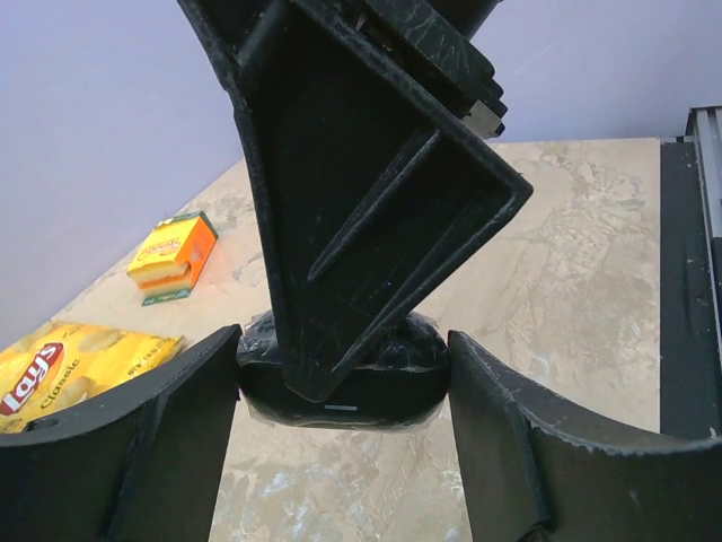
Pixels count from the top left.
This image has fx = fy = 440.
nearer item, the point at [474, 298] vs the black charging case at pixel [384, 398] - The black charging case at pixel [384, 398]
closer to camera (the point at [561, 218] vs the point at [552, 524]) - The point at [552, 524]
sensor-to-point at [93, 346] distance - 47 centimetres
